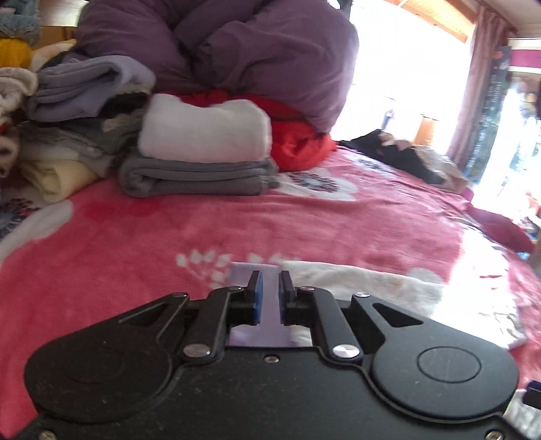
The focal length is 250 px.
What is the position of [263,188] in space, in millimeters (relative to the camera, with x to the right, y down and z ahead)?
(-12, -47, 392)

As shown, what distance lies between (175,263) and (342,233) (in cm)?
22.3

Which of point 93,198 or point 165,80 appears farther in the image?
point 165,80

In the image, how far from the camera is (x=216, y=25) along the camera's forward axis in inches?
18.54

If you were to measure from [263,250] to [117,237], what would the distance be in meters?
0.163

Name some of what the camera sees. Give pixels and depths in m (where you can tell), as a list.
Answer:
- lilac waistband (269, 322)
- white leg fabric (389, 288): 0.239 m
- purple duvet (254, 51): 0.441 m
- red garment (298, 142): 0.553 m

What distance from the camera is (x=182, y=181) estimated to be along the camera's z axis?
33.6 cm

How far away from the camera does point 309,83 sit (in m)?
0.482

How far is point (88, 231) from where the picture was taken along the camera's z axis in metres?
0.225

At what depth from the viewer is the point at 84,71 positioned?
0.685 ft

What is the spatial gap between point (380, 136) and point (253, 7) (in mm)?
798

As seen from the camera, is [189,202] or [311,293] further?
[189,202]

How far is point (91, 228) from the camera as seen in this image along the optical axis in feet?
0.755

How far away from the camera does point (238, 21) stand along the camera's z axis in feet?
1.375

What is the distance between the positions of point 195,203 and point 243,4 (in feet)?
1.715

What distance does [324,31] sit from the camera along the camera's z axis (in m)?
0.436

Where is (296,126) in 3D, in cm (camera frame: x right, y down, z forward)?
(5.8, -21.2, 55.2)

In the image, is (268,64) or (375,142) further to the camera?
(375,142)
